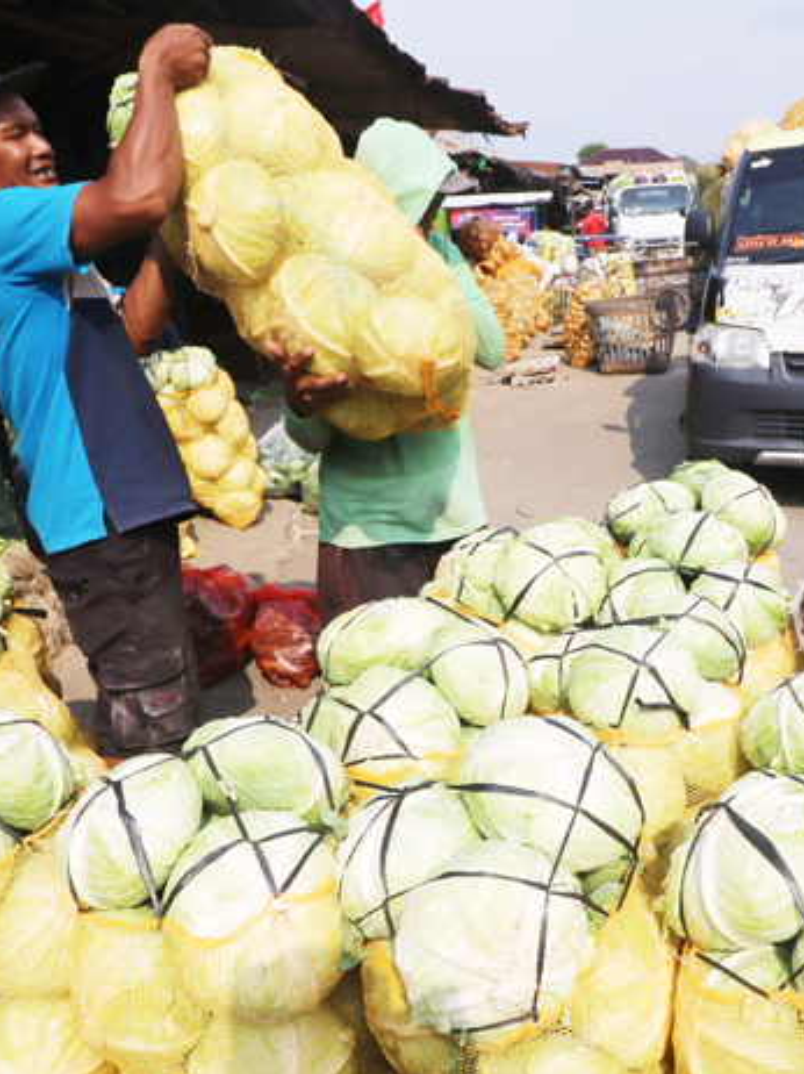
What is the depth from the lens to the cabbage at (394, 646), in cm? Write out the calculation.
Edges: (317, 647), (455, 618)
Actual span across the view ≈ 36.6 cm
Apparent span = √((455 - 317)² + (647 - 618)²) = 141 px
Focal length ≈ 890 px
Depth = focal length · actual span / apparent span = 890 · 36.6 / 141 = 231.0 cm
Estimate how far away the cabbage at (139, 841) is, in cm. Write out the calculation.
Edges: (131, 758), (131, 907)
Actual span across the view ≈ 27.1 cm
Apparent span = 907 - 758 = 149 px
Depth = focal length · actual span / apparent span = 890 · 27.1 / 149 = 161.9 cm
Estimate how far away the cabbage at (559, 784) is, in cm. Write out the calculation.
Edges: (452, 785), (636, 785)
Actual span across the view ≈ 33.9 cm
Apparent span = 636 - 452 = 184 px
Depth = focal length · actual span / apparent span = 890 · 33.9 / 184 = 164.0 cm
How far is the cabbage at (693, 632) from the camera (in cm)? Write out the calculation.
Edges: (645, 598), (740, 675)
Actual span across the view ≈ 31.7 cm
Apparent span = √((740 - 645)² + (675 - 598)²) = 122 px
Depth = focal length · actual span / apparent span = 890 · 31.7 / 122 = 231.3 cm
